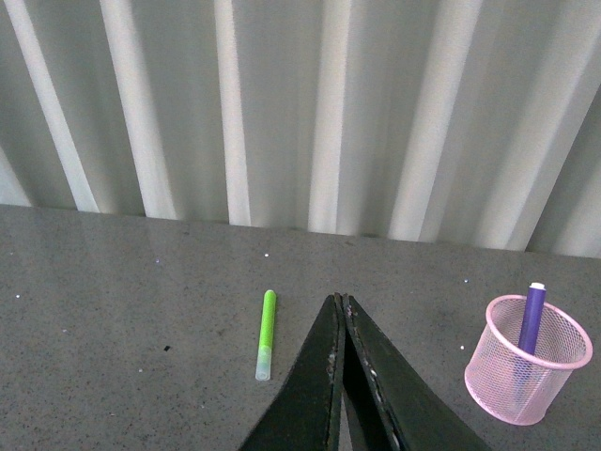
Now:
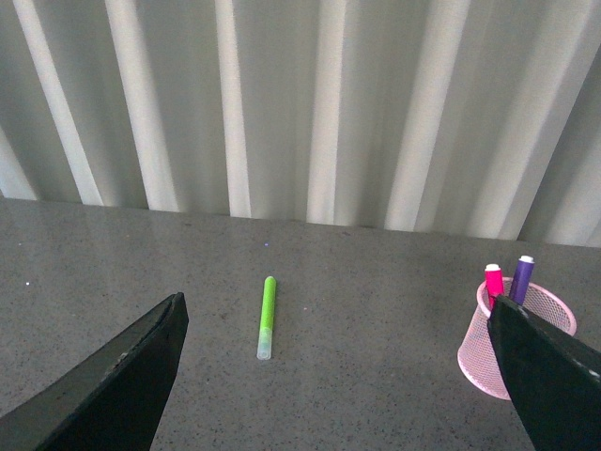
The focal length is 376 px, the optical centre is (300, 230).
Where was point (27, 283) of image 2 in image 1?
[17, 295]
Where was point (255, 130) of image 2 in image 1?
[256, 136]
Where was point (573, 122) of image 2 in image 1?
[585, 130]
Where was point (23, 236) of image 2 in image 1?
[15, 244]
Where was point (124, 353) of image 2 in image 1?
on the gripper
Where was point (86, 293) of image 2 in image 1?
[79, 307]
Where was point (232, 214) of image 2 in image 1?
[231, 222]
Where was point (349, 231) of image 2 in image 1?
[352, 241]
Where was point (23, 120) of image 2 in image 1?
[16, 125]
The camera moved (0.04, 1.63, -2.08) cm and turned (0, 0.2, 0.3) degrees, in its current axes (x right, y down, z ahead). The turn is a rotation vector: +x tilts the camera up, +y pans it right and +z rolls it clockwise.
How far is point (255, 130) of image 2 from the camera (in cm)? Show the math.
In image 1: (256, 136)
Lens distortion: small
With the camera's turn undone = (256, 136) rotated by (0, -0.2, -0.3) degrees = (254, 136)
Shift in y = 136 - 130 = 6 px, too small to triangulate
Depth by eye ~ 60.2 cm
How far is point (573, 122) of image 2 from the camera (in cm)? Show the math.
In image 1: (585, 130)
Lens distortion: small
With the camera's turn undone = (585, 130) rotated by (0, -0.2, -0.3) degrees = (582, 129)
Shift in x = 582 - 573 = 9 px, too small to triangulate
Depth by eye ~ 58.4 cm
